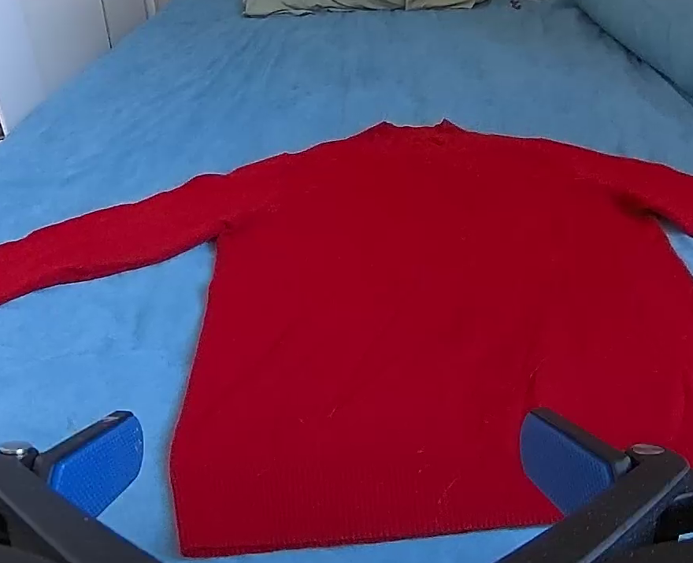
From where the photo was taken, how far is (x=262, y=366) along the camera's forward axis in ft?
1.439

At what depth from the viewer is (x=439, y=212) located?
0.596m

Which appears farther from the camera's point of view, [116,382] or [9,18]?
[9,18]

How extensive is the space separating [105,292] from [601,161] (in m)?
0.585

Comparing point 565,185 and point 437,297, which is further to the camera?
point 565,185

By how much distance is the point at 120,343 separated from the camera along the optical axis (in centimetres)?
46.3

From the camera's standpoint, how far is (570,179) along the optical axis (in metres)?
0.636

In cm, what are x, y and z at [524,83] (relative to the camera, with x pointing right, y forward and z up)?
(29.9, 90.6, 33.1)

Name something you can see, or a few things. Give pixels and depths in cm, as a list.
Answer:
- flat red sweater (416, 287): 50.4 cm
- blue bed (257, 74): 99.6 cm

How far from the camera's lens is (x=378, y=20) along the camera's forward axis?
1.281 metres

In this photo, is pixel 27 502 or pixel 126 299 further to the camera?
pixel 126 299

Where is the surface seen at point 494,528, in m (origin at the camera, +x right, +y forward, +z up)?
(0.090, 0.323, -0.149)

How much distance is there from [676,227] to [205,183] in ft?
1.764

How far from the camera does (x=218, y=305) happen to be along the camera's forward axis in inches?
19.60

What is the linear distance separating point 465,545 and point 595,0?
1256 millimetres

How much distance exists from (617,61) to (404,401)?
916 mm

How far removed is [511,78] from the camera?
3.047ft

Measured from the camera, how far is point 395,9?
1353 millimetres
